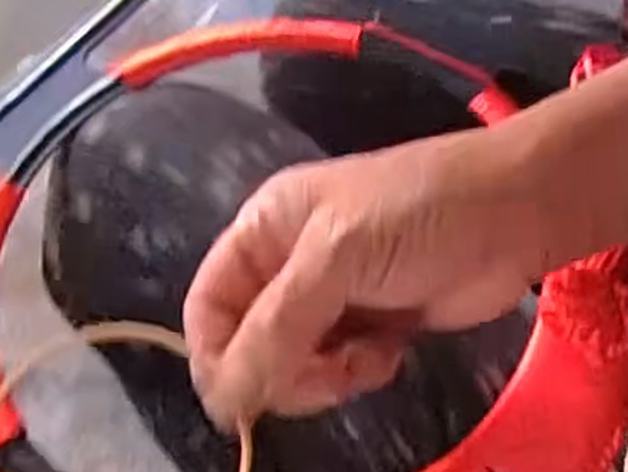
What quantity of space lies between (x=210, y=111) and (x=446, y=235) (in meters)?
0.207

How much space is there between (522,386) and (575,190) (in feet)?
0.297

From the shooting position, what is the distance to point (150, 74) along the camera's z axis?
45.7 centimetres

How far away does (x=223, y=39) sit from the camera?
1.490 ft

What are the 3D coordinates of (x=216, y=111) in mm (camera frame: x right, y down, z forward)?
(-48, -63, 449)

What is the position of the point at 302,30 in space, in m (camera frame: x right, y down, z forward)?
(-0.005, -0.107, 0.458)

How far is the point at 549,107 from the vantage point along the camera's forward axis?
0.971ft

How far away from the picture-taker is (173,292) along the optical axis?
0.401 m

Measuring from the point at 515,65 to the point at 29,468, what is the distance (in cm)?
29.0

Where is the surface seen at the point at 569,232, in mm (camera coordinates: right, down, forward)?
(92, -1, 303)

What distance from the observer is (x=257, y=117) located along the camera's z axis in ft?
1.501

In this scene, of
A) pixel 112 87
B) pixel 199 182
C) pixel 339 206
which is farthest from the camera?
pixel 112 87

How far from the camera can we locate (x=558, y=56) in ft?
1.447

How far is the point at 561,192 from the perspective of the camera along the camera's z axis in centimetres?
29.4

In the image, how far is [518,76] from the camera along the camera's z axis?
1.452 feet

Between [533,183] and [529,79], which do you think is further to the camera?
[529,79]

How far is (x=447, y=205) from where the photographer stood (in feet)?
0.898

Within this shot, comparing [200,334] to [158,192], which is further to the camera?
[158,192]

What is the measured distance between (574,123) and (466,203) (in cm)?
5.2

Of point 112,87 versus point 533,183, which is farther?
point 112,87

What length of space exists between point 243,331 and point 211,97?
0.213m

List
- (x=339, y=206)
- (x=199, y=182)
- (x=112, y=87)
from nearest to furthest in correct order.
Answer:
(x=339, y=206)
(x=199, y=182)
(x=112, y=87)

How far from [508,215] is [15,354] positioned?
0.661 metres
